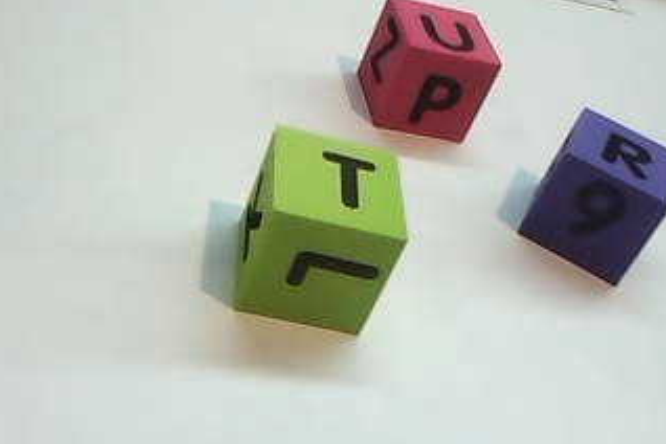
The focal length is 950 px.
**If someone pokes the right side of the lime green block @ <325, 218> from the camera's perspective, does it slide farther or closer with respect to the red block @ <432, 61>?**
farther

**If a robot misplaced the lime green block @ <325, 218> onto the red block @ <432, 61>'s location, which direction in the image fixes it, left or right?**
left

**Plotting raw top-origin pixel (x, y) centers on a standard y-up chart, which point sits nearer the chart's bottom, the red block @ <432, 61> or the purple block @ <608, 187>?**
the red block

